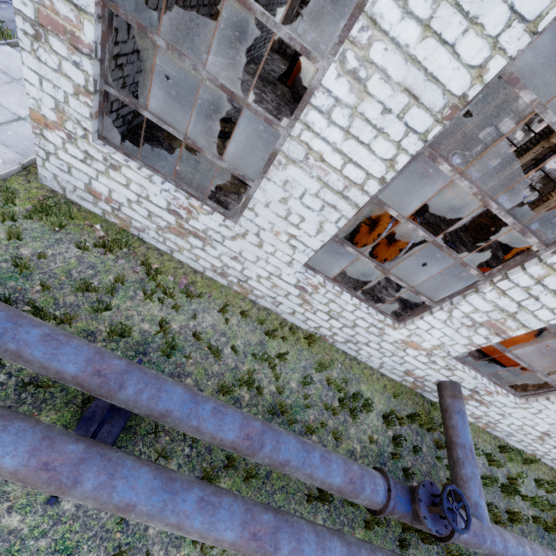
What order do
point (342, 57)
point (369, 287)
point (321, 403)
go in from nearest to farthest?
point (342, 57) < point (321, 403) < point (369, 287)

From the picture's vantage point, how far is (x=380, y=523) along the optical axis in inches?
220

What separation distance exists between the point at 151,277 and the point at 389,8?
566 cm

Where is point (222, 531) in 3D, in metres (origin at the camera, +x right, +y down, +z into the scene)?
(-0.69, 3.17, 3.48)

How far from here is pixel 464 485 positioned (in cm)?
603

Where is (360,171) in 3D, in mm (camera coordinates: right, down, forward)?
(1258, -1613, 4215)

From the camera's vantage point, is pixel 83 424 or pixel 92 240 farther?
pixel 92 240

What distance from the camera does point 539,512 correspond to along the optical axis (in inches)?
330

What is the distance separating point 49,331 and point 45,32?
13.7 feet

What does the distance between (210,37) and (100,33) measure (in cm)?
1075

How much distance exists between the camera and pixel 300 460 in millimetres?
4387

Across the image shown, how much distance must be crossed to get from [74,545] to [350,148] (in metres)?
6.55

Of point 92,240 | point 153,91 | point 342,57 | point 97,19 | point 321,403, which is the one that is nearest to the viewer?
point 342,57

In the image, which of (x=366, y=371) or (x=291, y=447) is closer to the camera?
(x=291, y=447)

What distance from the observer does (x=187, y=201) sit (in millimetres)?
5402

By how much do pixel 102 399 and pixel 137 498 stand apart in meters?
1.32

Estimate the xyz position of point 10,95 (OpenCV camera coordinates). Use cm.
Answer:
(-650, -445, 676)

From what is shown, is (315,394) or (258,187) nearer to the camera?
(258,187)

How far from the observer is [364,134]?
385 cm

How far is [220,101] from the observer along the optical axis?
1101 cm

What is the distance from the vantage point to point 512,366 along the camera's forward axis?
1091 cm

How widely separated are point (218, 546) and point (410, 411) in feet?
20.7

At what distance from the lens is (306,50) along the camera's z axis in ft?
11.4
